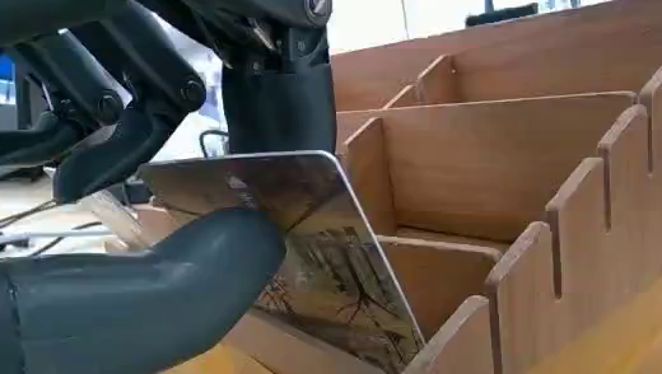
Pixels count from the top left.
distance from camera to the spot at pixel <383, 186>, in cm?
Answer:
24.0 centimeters from the camera.
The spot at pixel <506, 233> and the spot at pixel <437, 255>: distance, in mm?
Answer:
They're about 78 millimeters apart.
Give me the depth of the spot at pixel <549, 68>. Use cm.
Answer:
23.4 centimeters or so.
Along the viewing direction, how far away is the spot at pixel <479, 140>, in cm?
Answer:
Roughly 21.3 centimeters.
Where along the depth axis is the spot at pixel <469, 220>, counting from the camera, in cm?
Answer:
I'd say 22.5 centimeters.
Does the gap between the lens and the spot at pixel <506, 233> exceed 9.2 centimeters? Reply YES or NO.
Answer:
YES
